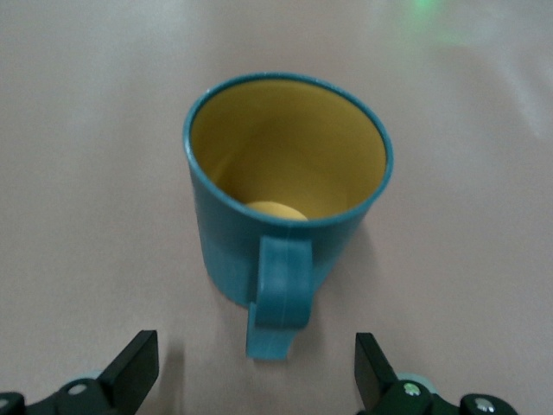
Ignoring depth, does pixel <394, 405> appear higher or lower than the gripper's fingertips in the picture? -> Lower.
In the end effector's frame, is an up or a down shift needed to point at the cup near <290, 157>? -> Up.
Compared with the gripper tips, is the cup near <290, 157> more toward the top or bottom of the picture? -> Top.
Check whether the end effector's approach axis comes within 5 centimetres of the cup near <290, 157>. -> No.
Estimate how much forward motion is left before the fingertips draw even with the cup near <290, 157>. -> 2.9 centimetres.
